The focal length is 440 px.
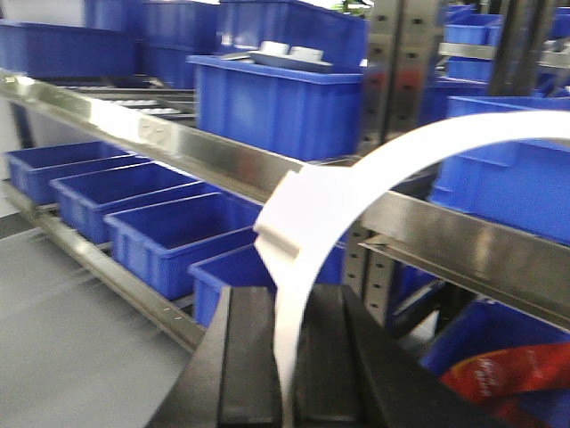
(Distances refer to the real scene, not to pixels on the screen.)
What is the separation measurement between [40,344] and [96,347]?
218mm

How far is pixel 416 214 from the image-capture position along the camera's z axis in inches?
25.20

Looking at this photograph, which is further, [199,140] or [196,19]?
[196,19]

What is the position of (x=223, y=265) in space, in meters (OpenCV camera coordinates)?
(-0.172, 0.182, 1.225)

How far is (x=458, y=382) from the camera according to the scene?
0.972 metres

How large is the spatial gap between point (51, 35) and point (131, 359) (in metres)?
1.144

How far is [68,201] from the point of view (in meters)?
1.631

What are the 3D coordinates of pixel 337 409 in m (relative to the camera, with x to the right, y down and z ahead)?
(0.009, 0.036, 0.076)

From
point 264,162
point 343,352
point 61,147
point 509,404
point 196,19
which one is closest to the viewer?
point 343,352

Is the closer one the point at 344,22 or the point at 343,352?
the point at 343,352

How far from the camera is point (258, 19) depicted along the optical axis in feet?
4.473

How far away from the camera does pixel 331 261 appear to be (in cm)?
130.6

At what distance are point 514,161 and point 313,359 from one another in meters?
0.568

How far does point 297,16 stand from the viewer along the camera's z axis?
1.350 meters

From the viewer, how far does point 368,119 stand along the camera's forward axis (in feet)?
2.663

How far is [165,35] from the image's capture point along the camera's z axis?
1.670 m

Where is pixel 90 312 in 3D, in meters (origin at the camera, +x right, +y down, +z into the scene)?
(-0.795, 0.461, 1.815)

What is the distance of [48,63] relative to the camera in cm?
150.6

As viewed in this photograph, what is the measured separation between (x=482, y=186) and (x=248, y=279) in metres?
0.811

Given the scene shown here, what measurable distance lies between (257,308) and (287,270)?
12 millimetres

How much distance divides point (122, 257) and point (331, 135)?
2.975 feet

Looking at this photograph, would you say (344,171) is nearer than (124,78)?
Yes

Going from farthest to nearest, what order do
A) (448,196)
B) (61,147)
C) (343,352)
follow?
(61,147) > (448,196) > (343,352)
